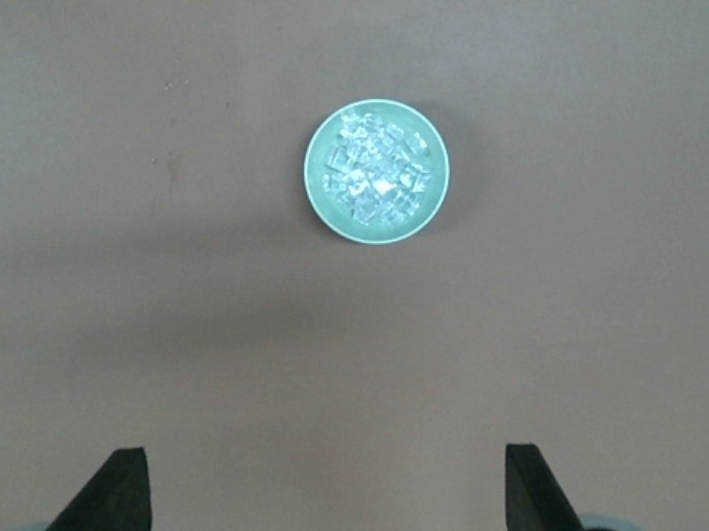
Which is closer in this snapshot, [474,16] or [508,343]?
[474,16]

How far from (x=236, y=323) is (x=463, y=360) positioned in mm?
245

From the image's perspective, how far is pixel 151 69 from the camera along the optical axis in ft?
1.982

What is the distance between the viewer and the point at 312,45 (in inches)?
23.43

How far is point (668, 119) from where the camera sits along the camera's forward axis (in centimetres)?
60.3

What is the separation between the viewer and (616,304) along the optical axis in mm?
649

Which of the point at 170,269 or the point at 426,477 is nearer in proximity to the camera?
the point at 170,269

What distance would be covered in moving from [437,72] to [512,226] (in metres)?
0.173

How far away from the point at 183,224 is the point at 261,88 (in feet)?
0.528

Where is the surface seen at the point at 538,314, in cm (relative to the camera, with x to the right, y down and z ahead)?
(19.5, 5.1, 65.3)

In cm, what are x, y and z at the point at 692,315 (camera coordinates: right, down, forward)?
(35.9, 5.4, 65.0)

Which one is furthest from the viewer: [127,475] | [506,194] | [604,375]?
[604,375]

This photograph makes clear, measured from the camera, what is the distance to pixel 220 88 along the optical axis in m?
0.607

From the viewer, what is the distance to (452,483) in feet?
2.307

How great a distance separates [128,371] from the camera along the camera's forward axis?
68.0 cm

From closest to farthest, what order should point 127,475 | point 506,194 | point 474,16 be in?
point 127,475 < point 474,16 < point 506,194

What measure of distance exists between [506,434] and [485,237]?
22.3 cm

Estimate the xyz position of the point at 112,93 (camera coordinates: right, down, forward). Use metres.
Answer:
(-0.240, -0.171, 0.610)

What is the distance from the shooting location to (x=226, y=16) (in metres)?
0.591

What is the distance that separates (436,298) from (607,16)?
0.326 m

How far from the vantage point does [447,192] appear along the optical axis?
626 millimetres

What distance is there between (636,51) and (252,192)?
1.332 feet
